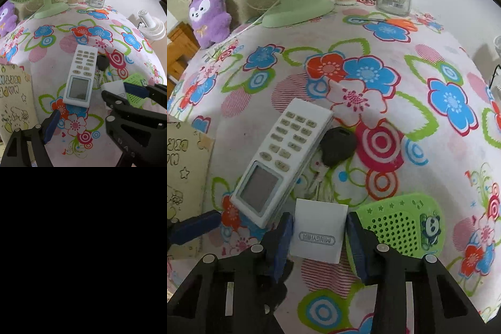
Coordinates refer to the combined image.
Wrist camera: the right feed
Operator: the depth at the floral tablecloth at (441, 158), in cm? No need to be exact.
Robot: Estimated at 14 cm.
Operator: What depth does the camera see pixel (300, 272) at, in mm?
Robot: It's 126 mm away.
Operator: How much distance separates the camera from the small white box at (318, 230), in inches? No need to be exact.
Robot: Estimated at 4 in.
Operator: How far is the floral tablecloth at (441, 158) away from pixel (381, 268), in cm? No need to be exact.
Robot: About 13 cm, straight-line.
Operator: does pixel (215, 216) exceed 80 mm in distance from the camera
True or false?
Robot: true
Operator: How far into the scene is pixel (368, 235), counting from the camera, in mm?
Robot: 90 mm or so.
